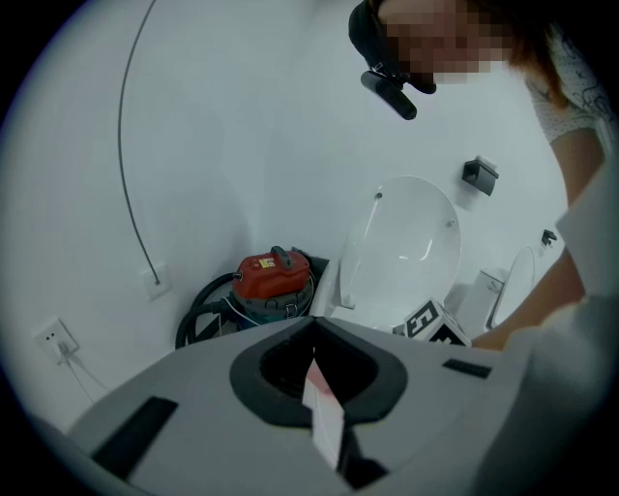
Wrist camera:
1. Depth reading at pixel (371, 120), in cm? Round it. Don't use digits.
Fifty-six centimetres.
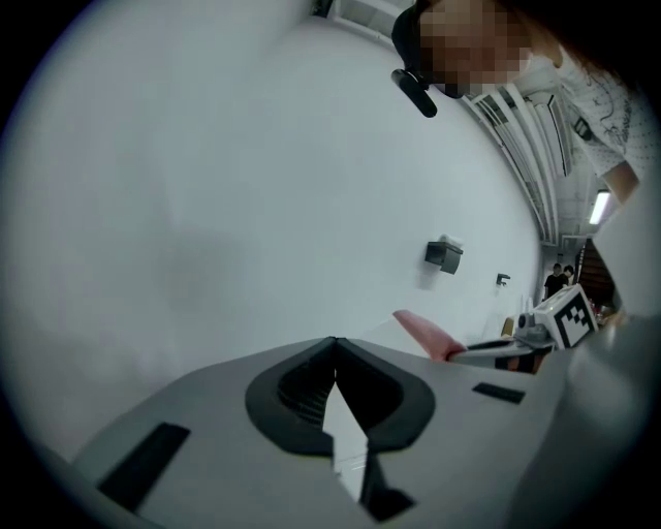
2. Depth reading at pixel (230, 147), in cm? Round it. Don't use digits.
Forty-three centimetres.
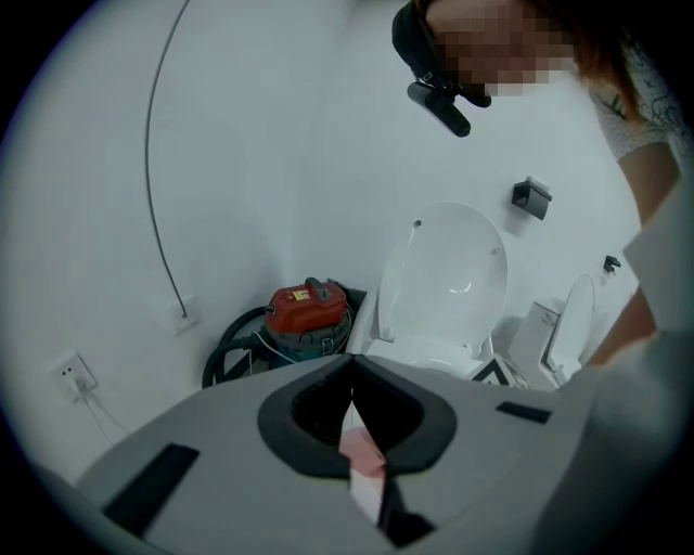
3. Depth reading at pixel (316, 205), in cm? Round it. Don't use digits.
Seventy-nine centimetres.
